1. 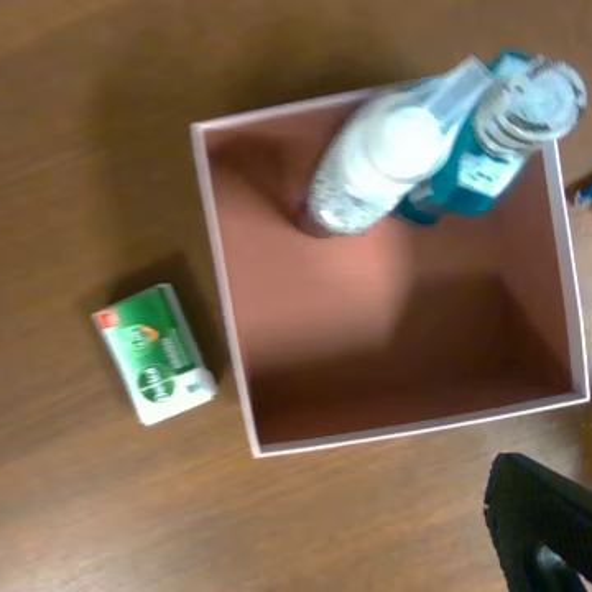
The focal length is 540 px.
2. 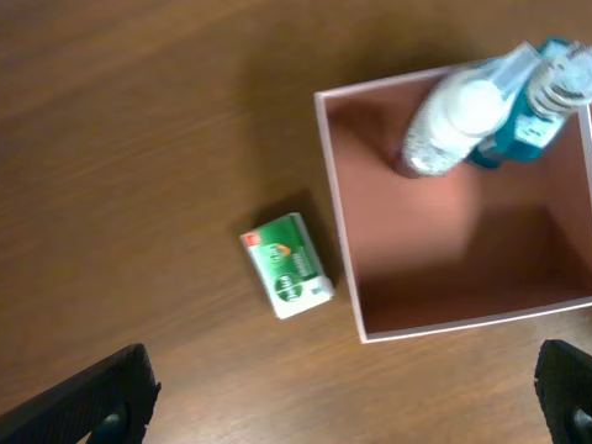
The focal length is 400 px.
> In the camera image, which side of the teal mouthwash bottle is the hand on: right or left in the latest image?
left
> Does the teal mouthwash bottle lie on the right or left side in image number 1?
right
